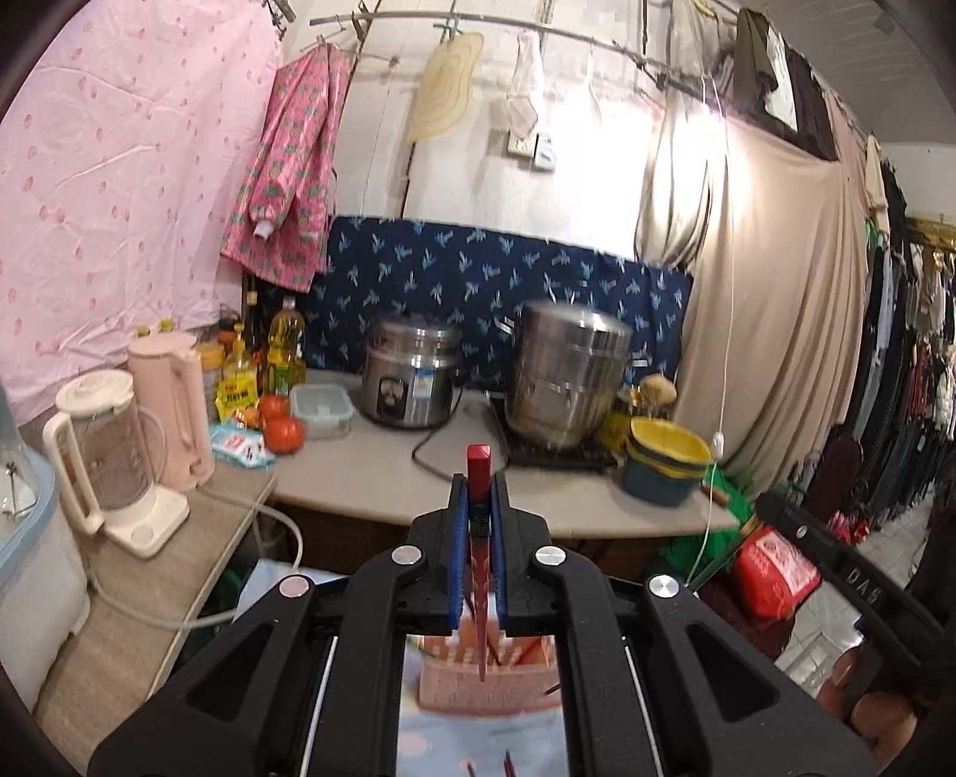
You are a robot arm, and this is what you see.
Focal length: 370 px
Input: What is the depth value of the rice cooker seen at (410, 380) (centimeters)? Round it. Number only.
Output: 84
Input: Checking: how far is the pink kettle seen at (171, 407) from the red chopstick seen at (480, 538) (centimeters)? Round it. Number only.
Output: 55
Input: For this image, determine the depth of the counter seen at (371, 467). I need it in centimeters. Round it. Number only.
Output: 73
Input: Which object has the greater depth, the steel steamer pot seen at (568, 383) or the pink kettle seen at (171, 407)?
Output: steel steamer pot
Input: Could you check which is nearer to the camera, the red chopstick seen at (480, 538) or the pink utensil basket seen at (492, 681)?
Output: red chopstick
